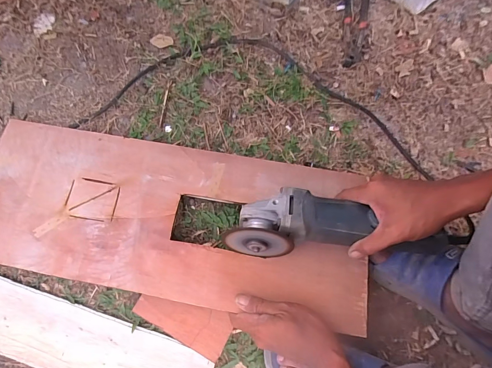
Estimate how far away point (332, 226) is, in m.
0.403
